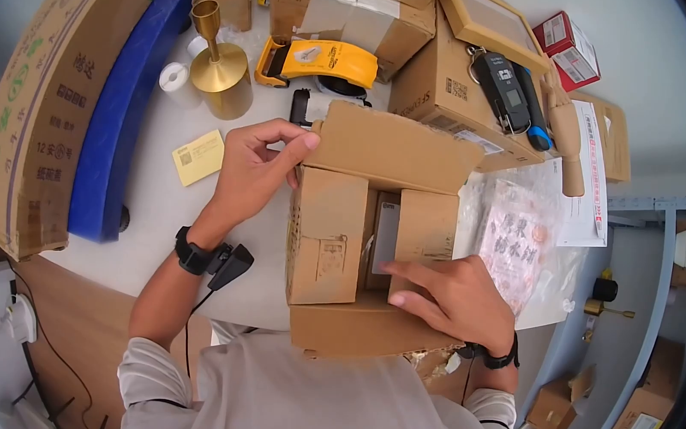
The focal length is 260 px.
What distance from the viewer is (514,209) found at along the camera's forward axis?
387 mm

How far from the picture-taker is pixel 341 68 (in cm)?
29.4

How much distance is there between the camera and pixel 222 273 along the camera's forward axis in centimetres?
28.8

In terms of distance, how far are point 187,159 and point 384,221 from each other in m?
0.29

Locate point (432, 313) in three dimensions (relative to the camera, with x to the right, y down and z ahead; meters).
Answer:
(0.090, 0.098, 0.240)

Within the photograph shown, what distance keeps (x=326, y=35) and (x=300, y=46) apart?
3.8 cm

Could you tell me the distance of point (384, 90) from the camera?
1.291 feet

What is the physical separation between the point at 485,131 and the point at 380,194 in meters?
0.17

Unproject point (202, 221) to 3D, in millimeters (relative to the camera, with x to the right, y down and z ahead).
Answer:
(-148, 8, 250)

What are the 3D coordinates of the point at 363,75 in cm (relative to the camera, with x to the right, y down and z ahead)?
(2.7, -17.8, 30.5)

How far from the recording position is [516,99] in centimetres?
24.6

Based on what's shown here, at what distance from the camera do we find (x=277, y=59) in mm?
324

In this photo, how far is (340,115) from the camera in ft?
0.75

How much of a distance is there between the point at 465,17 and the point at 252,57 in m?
0.30

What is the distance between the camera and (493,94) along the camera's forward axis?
247 millimetres

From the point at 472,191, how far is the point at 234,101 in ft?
1.34

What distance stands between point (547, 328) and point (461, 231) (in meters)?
0.66

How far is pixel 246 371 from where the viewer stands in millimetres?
255
